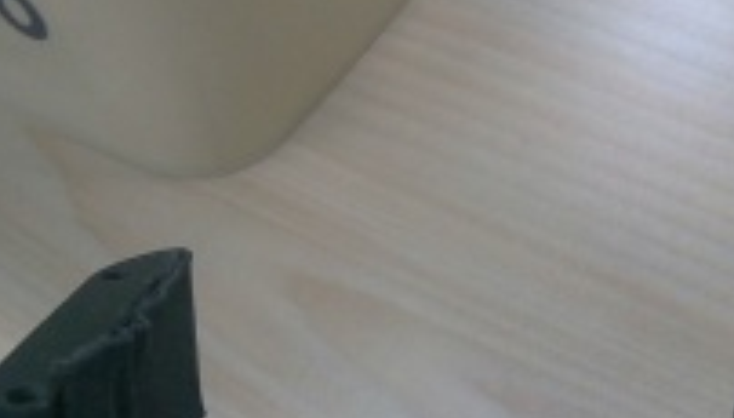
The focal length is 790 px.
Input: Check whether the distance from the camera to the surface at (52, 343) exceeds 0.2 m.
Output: no
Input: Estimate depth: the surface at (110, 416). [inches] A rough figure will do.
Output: 3 in
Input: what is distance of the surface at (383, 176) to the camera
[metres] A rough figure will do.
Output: 0.20 m
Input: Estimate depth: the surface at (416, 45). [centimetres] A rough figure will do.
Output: 23 cm
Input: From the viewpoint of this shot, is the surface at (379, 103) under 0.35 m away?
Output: yes
